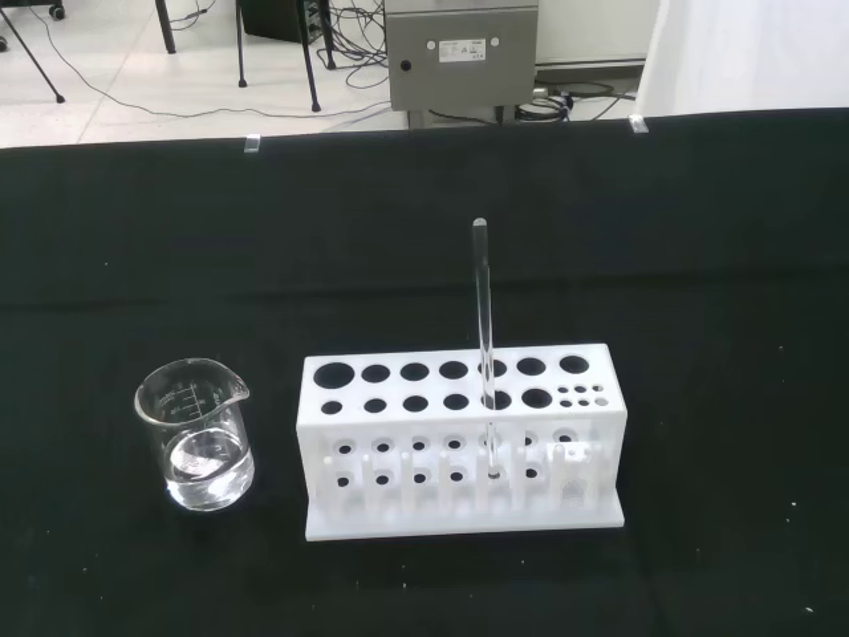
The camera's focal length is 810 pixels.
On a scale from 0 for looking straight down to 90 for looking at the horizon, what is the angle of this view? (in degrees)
50 degrees

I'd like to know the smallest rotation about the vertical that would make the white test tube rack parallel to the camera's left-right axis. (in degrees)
2 degrees

